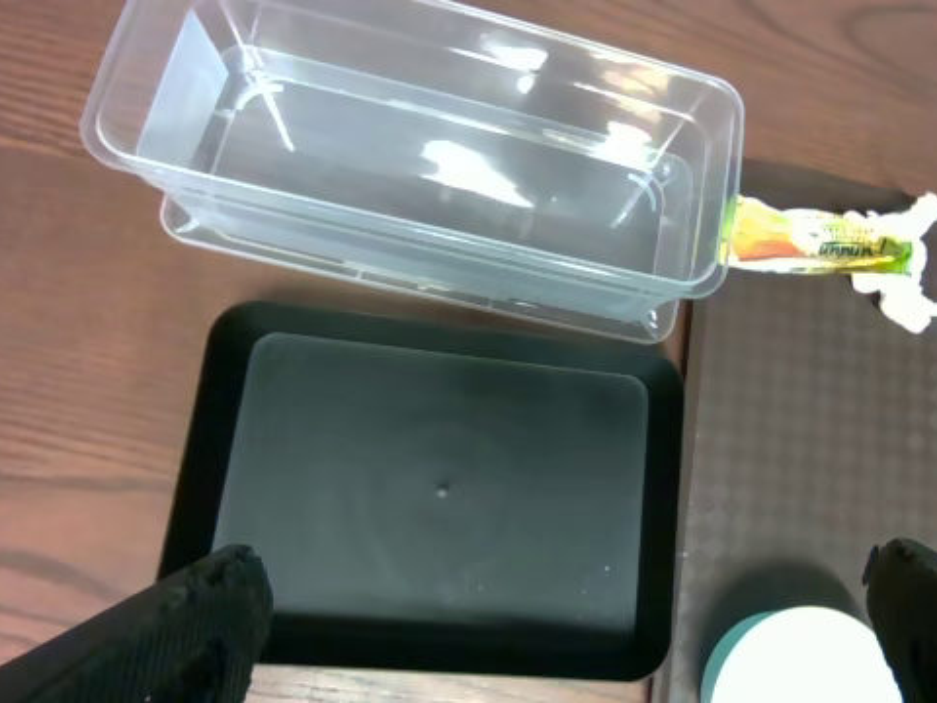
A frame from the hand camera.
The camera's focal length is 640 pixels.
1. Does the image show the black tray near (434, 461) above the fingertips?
yes
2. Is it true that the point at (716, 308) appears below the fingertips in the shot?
no
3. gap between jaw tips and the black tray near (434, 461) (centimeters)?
30.0
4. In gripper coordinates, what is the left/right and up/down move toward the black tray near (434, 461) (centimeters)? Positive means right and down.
[-7.7, 15.6]
